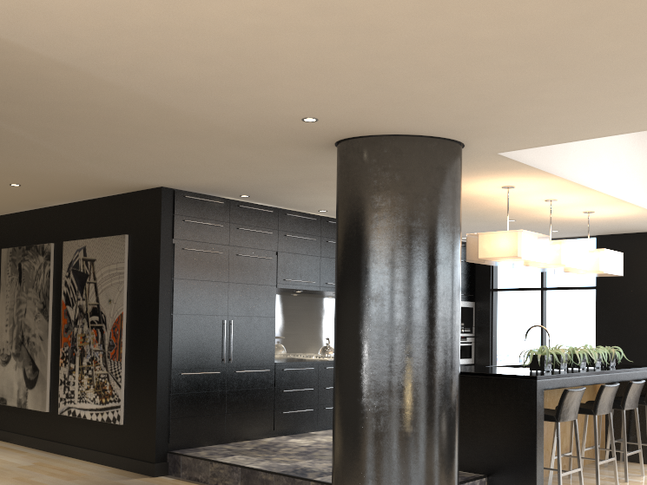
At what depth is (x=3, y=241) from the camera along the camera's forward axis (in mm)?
9238

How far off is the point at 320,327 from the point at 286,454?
2.95 meters

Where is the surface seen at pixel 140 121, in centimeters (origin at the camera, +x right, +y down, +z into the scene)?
(-119, -78, 500)

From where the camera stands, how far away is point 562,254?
7354mm

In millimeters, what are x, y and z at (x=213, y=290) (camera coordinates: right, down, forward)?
(-1106, 480, 7643)

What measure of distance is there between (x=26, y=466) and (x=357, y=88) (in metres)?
5.34

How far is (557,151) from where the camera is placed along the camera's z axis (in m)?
6.59

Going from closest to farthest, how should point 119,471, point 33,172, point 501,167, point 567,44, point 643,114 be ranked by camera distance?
point 567,44, point 643,114, point 501,167, point 33,172, point 119,471

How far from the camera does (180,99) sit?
14.8 ft

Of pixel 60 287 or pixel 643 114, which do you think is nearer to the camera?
pixel 643 114

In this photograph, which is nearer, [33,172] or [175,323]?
[33,172]

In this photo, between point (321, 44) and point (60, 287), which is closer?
point (321, 44)

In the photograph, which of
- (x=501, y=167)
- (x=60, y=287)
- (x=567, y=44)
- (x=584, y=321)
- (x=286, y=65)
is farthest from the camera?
(x=584, y=321)

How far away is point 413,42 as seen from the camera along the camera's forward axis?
3.60 meters

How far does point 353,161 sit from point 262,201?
2.89 metres

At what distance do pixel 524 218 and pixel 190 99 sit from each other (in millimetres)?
5517

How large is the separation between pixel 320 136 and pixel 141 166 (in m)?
1.81

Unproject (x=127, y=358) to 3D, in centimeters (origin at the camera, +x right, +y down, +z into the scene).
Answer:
(-192, 114, 740)

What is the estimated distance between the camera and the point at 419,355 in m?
5.12

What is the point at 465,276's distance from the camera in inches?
449

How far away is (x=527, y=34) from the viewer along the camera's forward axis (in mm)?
3490

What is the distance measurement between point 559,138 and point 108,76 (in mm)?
3004

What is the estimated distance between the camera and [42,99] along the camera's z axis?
4.53 metres
